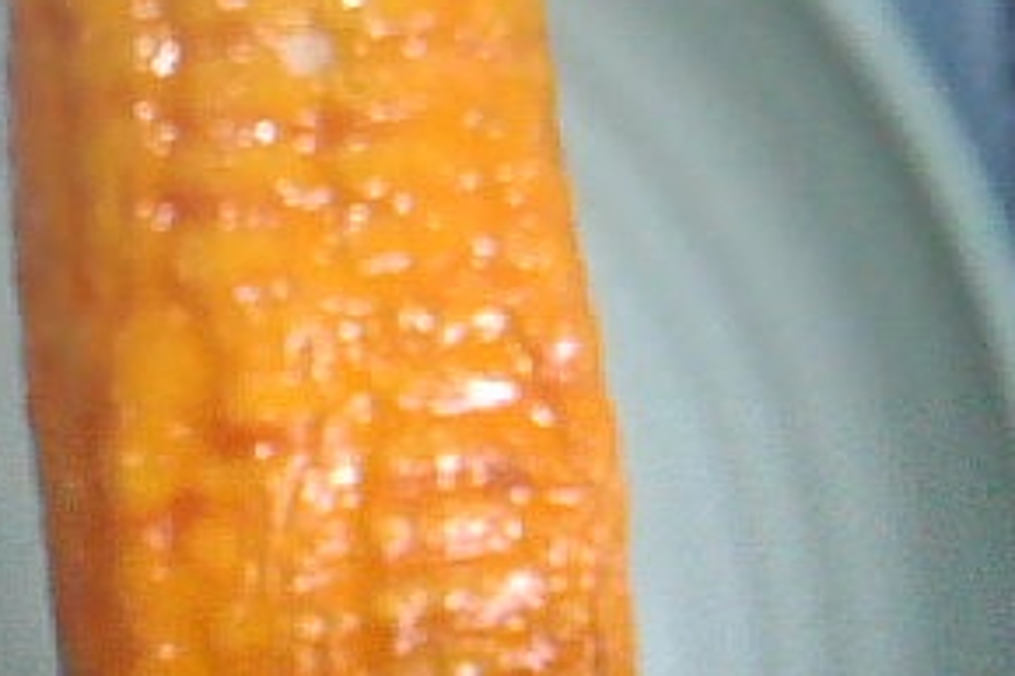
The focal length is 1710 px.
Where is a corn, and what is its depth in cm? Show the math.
Location: (327, 446)
Endpoints: (46, 530), (617, 473)
Size in the image = sqrt((617 - 46)^2 + (530 - 473)^2) = 574 px
True size: about 3.2 cm
Distance = focal length * true size / size in the image = 1710 * 3.2 / 574 = 9.5 cm
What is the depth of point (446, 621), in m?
0.092
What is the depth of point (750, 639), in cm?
17.3
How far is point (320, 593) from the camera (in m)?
0.090
